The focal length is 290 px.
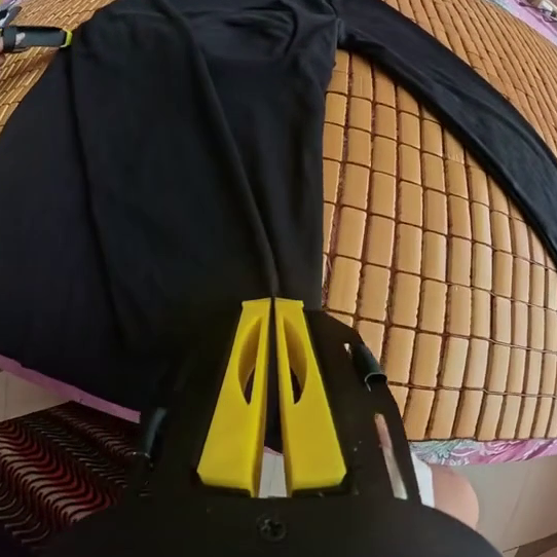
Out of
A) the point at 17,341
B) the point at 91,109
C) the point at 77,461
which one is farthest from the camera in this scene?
the point at 77,461

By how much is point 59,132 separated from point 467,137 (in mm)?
380

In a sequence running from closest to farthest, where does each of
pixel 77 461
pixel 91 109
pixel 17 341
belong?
1. pixel 17 341
2. pixel 91 109
3. pixel 77 461

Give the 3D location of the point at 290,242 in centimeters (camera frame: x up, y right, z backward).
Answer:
(2.4, 0.8, -18.8)

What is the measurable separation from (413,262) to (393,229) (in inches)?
1.08

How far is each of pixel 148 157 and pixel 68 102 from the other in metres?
0.146

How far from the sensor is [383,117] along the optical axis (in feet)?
0.726

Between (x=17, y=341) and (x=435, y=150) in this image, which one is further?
(x=435, y=150)

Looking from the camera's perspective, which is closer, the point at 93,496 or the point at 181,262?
the point at 181,262

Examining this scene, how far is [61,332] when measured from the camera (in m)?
0.172

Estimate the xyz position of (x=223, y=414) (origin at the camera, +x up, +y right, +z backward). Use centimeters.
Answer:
(-3.5, -1.4, -6.9)

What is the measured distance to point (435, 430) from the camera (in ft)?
0.550

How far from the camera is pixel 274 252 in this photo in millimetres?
187

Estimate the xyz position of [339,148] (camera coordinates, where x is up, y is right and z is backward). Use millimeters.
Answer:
(101, 48, -211)

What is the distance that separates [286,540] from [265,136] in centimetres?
23.0

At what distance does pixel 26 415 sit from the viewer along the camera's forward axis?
30.8 cm

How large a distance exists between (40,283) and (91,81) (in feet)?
0.696

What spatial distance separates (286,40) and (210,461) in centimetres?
32.5

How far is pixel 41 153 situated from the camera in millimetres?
204

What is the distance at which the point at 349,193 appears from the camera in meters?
0.202

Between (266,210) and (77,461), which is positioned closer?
(266,210)

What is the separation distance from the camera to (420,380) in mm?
175

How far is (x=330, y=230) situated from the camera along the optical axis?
0.641 ft
